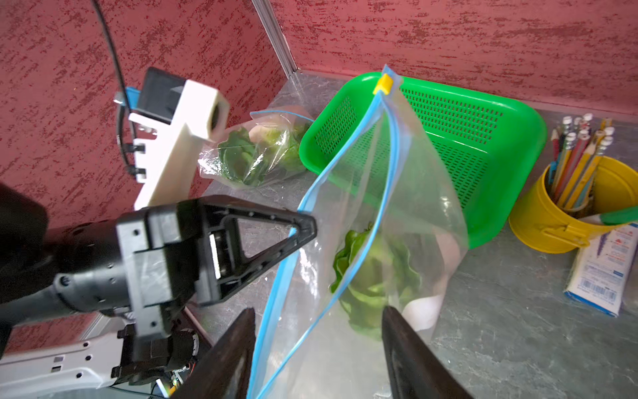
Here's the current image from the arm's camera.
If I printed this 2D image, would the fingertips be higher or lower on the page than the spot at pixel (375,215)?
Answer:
lower
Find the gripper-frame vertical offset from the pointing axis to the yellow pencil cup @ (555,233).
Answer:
8.8 centimeters down
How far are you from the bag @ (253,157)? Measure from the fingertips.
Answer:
41.4 centimeters
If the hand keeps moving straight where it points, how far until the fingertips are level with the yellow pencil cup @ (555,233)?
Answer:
18.5 centimeters
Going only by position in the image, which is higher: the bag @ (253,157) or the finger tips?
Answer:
the bag @ (253,157)
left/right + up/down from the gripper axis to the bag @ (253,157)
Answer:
13.2 centimeters left / 5.4 centimeters down
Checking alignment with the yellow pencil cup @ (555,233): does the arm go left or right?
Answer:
right
